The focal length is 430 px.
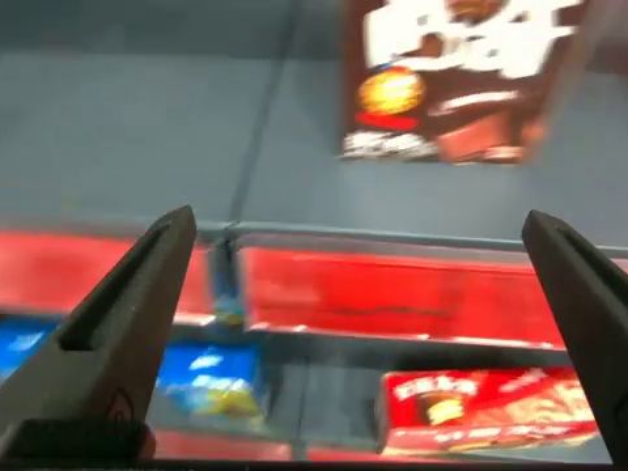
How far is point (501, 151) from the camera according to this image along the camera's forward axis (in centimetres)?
19.9

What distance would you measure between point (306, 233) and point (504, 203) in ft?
0.304

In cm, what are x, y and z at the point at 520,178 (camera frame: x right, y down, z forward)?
(10.1, -2.8, 20.3)

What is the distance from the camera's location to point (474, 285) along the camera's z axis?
19.3 cm

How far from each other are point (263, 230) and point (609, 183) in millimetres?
167

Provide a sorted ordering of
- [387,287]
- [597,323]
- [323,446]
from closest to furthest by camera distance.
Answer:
[597,323], [387,287], [323,446]

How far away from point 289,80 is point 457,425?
35.2cm

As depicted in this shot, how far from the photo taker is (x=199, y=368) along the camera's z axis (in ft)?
1.388

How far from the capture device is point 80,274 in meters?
0.211

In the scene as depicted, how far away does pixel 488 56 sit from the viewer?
0.165 metres

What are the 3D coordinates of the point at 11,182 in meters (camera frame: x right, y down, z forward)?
(-0.147, -0.026, 0.212)

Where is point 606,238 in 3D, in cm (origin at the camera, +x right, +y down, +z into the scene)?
(12.9, 0.1, 18.2)

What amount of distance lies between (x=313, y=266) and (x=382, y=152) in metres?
0.065

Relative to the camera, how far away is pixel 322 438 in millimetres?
477

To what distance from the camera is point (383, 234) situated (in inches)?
7.35

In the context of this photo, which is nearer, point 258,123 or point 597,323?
point 597,323

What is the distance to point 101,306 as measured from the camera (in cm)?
8.4

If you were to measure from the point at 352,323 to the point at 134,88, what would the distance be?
18.4cm

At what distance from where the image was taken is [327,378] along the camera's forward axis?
1.682 feet

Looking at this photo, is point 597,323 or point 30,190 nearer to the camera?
point 597,323

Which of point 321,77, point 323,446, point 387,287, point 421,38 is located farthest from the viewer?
point 323,446

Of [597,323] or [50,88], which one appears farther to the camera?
[50,88]
